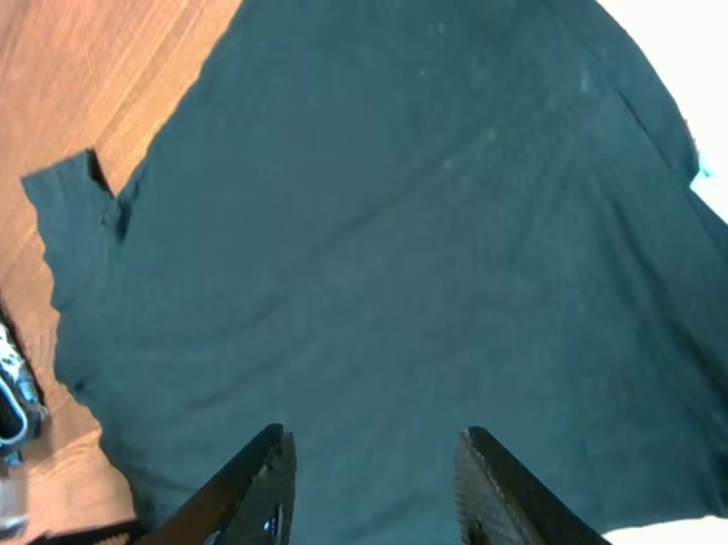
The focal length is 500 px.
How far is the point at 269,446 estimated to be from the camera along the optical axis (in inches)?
3.23

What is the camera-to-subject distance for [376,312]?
12.29 inches

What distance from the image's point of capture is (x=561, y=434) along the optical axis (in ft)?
0.858

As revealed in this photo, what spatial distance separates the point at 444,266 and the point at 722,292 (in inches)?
5.12

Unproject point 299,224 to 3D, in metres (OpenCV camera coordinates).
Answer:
(-0.043, -0.032, 0.333)

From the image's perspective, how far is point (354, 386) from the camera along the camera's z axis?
13.09 inches

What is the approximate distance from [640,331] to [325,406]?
0.207 m

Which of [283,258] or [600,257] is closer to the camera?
[600,257]

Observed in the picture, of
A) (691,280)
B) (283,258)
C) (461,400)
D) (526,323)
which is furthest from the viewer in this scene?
(283,258)

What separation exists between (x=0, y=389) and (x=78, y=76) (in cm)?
36.9

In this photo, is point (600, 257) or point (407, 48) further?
point (407, 48)

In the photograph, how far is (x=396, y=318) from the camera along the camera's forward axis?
0.304 metres

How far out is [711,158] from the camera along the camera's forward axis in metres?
0.200

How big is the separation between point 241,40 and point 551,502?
34.2 cm

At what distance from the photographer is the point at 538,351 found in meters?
0.260

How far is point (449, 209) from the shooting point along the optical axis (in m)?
0.273

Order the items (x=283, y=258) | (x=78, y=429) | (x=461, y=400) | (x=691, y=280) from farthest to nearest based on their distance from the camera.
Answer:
(x=78, y=429) → (x=283, y=258) → (x=461, y=400) → (x=691, y=280)

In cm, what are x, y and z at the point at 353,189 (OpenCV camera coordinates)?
(-0.6, -5.1, 30.4)

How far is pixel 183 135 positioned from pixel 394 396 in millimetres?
248

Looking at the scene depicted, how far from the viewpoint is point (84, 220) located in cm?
47.4

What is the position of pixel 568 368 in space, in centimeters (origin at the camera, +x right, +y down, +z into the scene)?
(10.4, 4.9, 25.3)

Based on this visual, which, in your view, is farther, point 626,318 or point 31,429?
point 31,429

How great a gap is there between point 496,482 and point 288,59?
302 mm
